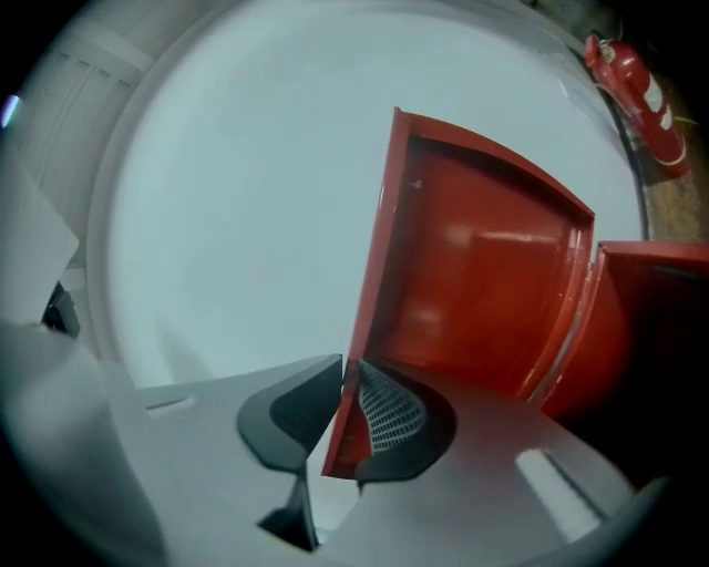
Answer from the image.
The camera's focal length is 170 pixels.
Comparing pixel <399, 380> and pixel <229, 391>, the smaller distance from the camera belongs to pixel <229, 391>.
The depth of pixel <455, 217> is 105 mm.
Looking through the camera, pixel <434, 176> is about 100 mm away.
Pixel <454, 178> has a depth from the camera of 100 mm.
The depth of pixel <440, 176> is 100 mm.
